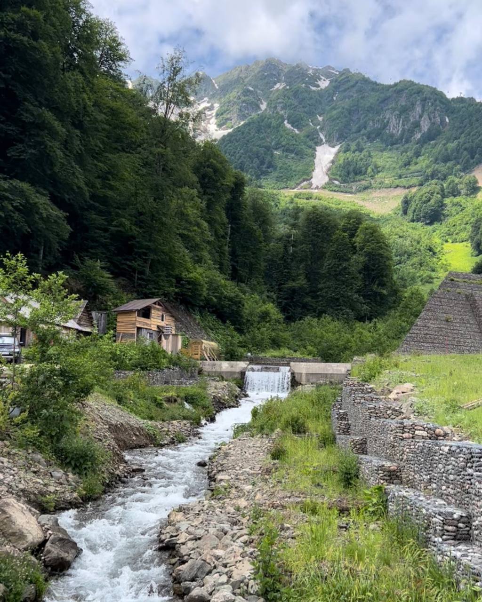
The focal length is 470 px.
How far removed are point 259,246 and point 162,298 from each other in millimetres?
27291

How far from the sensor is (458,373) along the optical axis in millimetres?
17688

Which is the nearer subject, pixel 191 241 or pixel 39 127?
pixel 39 127

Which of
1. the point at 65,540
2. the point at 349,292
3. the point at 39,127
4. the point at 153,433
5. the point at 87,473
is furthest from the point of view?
the point at 349,292

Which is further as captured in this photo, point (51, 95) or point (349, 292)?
point (349, 292)

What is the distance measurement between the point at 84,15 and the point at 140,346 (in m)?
26.7

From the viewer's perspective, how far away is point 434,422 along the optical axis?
38.5ft

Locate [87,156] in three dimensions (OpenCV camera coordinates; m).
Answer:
(-11.43, -10.73, 35.16)

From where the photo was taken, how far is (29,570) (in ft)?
24.5

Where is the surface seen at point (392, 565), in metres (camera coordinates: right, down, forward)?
(2.31, 4.04, 7.21)

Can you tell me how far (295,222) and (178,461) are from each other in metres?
58.6

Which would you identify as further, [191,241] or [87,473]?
[191,241]

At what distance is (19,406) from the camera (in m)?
12.5

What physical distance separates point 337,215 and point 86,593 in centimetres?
7424

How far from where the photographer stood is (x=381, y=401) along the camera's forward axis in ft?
46.5

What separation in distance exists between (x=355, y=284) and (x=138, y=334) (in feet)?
120

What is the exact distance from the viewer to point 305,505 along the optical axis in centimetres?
987

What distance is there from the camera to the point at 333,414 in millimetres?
17766

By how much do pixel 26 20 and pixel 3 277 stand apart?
2367 centimetres

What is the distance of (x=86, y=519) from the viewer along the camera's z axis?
33.9ft

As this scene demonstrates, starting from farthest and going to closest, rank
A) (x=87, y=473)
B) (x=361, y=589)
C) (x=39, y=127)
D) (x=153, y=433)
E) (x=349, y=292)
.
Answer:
(x=349, y=292), (x=39, y=127), (x=153, y=433), (x=87, y=473), (x=361, y=589)

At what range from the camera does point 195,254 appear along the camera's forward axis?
164 ft

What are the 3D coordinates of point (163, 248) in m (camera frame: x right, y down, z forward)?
(-6.58, -4.47, 39.91)
